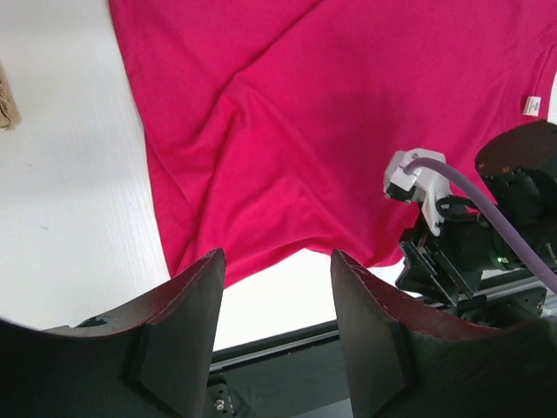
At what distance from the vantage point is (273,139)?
0.39m

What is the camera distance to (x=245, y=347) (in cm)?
49.2

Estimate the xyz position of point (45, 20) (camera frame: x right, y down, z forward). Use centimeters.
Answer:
(-21.4, -17.6, 30.8)

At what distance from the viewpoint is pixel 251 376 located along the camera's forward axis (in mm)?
509

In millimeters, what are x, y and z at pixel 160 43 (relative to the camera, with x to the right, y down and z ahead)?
(-119, -168, 334)

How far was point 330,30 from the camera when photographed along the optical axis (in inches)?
14.65

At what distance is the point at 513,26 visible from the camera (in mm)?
441

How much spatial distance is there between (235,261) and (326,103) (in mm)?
220

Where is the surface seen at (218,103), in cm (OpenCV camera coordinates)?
(-6.6, -11.8, 36.1)

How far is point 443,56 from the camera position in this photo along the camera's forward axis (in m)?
0.43

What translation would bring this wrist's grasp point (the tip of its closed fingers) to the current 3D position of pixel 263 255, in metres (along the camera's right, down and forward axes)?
(-0.021, 0.035, 0.290)

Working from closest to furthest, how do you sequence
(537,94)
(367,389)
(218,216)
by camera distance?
(367,389)
(218,216)
(537,94)

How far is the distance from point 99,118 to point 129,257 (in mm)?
157

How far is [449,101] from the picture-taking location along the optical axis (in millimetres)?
449

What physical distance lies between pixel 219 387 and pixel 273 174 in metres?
0.32

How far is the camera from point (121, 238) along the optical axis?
389mm

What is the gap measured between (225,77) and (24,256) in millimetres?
290

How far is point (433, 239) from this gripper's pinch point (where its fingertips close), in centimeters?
21.5

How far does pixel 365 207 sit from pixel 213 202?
20.5 cm

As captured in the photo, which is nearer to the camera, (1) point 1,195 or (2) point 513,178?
(2) point 513,178

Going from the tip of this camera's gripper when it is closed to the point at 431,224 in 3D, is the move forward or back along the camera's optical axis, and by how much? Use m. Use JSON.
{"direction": "forward", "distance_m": 0.159}

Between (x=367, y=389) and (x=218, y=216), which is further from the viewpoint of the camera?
(x=218, y=216)

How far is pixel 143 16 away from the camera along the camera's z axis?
32.2cm

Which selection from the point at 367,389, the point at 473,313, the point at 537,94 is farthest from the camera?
the point at 473,313

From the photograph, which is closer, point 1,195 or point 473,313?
point 1,195

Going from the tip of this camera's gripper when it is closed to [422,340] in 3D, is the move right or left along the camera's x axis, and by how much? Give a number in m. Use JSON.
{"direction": "right", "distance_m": 0.024}

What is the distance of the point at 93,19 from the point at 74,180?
0.519 ft
